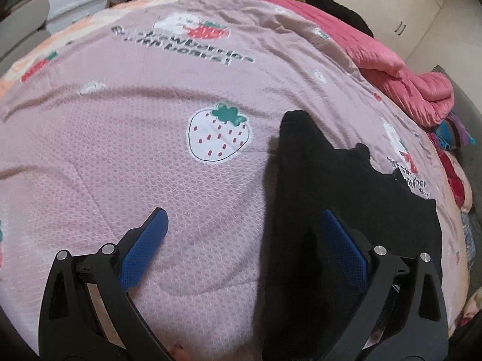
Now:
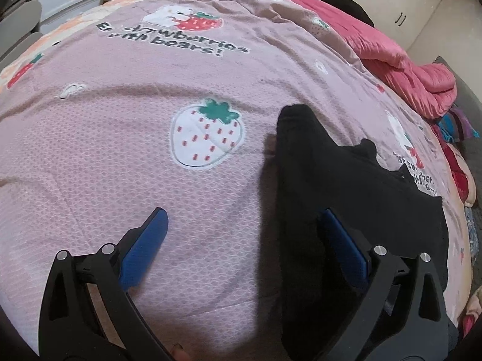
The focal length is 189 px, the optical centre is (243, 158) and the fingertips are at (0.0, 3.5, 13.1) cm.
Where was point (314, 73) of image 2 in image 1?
[313, 82]
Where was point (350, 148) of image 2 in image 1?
[346, 151]
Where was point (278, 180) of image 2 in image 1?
[279, 178]
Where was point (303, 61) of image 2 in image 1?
[303, 70]
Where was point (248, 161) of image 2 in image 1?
[255, 158]
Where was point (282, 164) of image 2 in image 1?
[284, 163]
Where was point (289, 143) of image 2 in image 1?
[290, 145]
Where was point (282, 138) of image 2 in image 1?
[284, 139]
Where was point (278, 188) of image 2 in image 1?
[278, 186]
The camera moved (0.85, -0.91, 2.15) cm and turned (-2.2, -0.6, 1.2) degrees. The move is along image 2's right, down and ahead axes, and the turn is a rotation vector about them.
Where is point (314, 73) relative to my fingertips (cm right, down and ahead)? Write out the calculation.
Same point in image 1: (313, 82)
Lens distortion: too large to triangulate
Depth by eye ≈ 26.9 cm
Right of the camera ≈ 11.4 cm
Down from the camera ≈ -13.8 cm
Offset = (right, down, depth) - fingertips = (11.4, -13.8, 26.9) - (0.0, 3.5, 13.1) = (11.4, -17.3, 13.8) cm
Is that point where the fingertips would close? no
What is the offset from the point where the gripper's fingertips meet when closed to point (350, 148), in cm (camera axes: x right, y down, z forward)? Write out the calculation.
Same point in image 1: (346, 151)
Lens distortion: too large to triangulate
Depth by eye ≈ 19.8 cm
Right of the camera ≈ 12.7 cm
Down from the camera ≈ -1.1 cm
Offset = (right, down, depth) - fingertips = (12.7, -1.1, 19.8) - (0.0, 3.5, 13.1) = (12.7, -4.6, 6.7) cm
Is that point where the fingertips would close? no
